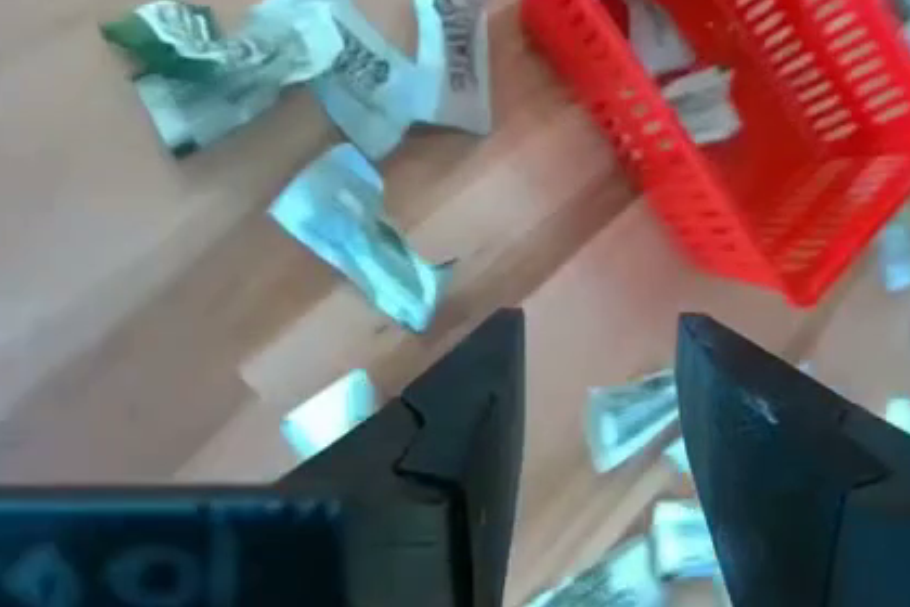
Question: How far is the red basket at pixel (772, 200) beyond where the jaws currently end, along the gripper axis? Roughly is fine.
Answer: 19 centimeters

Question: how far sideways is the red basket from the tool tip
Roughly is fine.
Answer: 8 centimeters to the right

